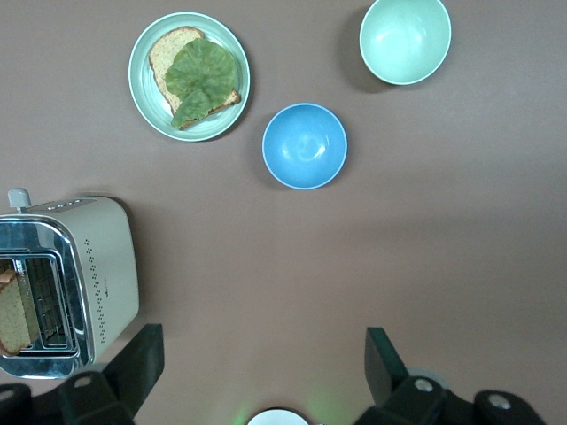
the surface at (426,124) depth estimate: 0.582 m.
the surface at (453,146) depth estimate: 0.589 m.
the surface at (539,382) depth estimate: 0.685 m.
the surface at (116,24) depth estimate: 0.558 m.
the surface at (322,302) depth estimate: 0.659 m.
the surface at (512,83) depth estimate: 0.564 m.
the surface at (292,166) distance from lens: 0.586 m.
